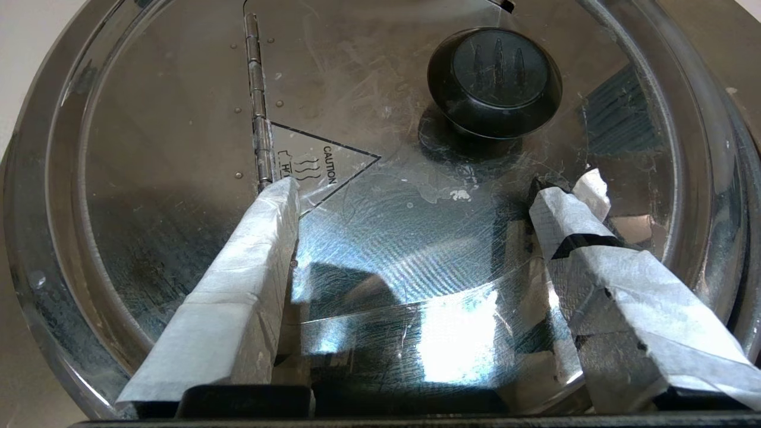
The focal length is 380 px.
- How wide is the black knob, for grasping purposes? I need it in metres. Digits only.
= 0.031
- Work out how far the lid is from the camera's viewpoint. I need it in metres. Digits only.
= 0.095
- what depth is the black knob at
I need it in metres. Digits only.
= 0.085
